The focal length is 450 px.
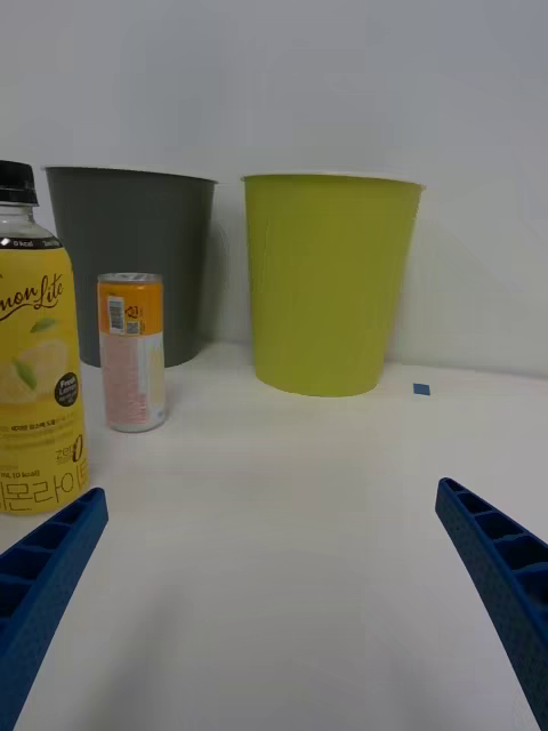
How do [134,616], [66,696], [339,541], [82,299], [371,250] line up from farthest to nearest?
1. [82,299]
2. [371,250]
3. [339,541]
4. [134,616]
5. [66,696]

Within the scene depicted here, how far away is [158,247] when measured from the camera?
19.87 inches

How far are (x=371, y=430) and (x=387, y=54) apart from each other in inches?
17.44

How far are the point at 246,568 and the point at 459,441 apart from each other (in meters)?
0.256

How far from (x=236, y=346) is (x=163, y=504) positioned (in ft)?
1.276

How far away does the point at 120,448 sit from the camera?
0.369 m

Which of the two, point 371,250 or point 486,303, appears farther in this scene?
point 486,303

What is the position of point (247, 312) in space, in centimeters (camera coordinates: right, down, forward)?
(-3.8, -8.1, 67.0)

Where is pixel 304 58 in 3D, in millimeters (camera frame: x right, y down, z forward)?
(39, -377, 543)

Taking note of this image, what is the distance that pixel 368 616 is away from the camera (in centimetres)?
22.6

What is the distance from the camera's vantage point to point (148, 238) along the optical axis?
496mm

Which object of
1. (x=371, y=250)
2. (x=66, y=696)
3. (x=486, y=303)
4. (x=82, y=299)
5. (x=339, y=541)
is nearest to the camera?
(x=66, y=696)

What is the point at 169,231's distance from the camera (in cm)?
50.4

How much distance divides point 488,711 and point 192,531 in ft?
0.567

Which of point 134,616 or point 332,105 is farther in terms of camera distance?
point 332,105

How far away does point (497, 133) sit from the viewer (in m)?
0.530

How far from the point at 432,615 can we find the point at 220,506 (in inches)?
5.64

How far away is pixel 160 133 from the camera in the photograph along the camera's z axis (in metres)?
0.606

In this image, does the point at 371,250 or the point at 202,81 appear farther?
the point at 202,81

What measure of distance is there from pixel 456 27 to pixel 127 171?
1.329 ft

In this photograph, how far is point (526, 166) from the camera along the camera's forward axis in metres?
0.535

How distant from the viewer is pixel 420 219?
0.579 meters

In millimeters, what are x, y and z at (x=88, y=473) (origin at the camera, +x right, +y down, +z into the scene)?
(-137, 80, 332)
